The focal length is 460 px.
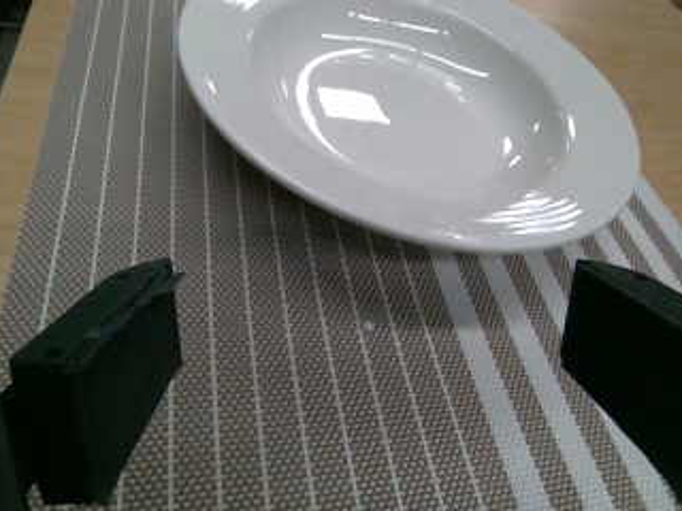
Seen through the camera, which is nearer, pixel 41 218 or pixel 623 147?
pixel 41 218

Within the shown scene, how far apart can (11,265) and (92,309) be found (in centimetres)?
10.6

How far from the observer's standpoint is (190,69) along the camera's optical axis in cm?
16.8

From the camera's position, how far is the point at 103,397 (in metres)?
0.064

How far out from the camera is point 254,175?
19.5 cm

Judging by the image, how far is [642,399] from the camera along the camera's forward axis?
74 mm

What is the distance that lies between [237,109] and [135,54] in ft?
0.321

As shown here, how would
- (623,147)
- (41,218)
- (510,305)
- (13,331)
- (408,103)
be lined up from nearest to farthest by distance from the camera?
(13,331) < (41,218) < (510,305) < (623,147) < (408,103)

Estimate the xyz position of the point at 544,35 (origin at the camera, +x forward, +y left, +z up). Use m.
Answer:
(0.258, -0.113, 0.123)

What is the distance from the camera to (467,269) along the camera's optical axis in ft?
0.633

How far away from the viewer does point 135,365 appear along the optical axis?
0.072 m

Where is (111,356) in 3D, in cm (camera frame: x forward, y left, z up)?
(6.6, 3.3, -1.5)

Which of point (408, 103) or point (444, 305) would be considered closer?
point (444, 305)

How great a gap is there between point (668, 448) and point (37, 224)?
18.4cm

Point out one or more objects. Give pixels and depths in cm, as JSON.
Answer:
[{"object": "white deep plate", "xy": [408, 113], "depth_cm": 24.0}, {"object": "striped placemat", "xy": [305, 360], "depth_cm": 15.4}]

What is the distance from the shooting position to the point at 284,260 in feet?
0.573

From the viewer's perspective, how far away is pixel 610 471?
15.6 cm

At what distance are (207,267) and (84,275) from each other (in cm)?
4.0
